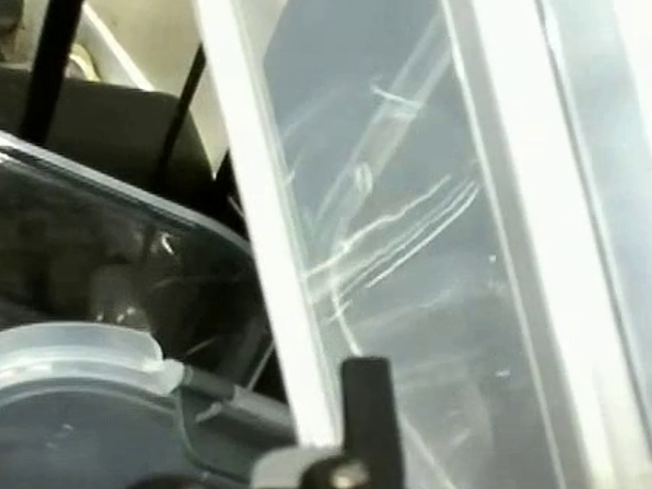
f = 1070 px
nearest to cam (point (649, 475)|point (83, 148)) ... point (649, 475)
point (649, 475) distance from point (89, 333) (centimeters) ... 16
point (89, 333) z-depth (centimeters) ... 27
